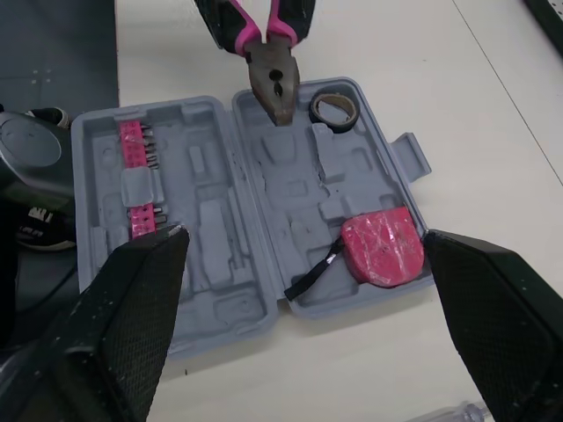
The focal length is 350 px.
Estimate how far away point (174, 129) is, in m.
0.287
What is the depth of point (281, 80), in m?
0.187
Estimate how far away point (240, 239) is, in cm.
24.7
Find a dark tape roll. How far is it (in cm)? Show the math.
Pixel: (327, 96)
Opposite edges: (311, 103), (357, 119)
Apparent size = √((357 - 311)² + (119 - 103)²) = 49 px
Physical size ≈ 4.4 cm
Distance = focal length × physical size / apparent size = 350 × 4.4 / 49 = 31.4 cm
